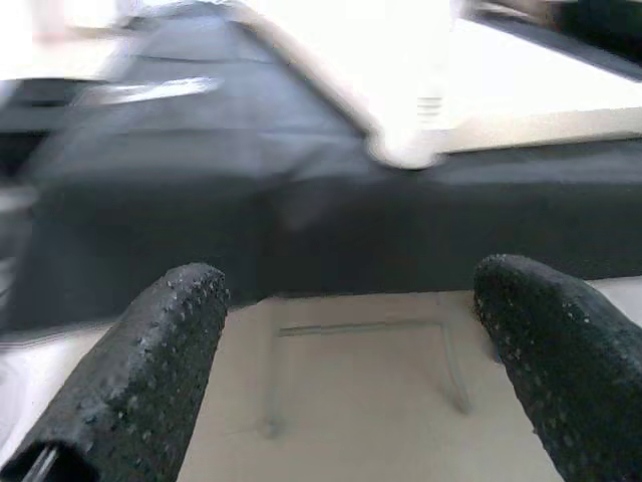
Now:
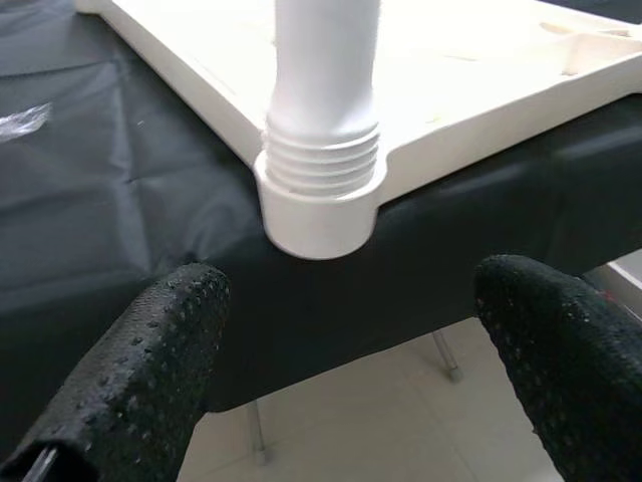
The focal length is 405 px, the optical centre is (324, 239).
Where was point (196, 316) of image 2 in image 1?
on the gripper
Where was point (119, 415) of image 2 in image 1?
on the gripper
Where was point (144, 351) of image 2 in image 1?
on the gripper
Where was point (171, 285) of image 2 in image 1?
on the gripper
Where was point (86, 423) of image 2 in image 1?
on the gripper
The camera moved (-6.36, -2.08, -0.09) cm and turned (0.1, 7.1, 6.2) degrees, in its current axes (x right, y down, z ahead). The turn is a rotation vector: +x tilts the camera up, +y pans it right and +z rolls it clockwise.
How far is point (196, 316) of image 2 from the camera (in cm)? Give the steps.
Match in image 1: it moves with the camera, so can't triangulate
Depth by eye ≈ 7.7 cm
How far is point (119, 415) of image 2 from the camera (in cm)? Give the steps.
Match in image 1: it moves with the camera, so can't triangulate
Depth by eye ≈ 5.6 cm
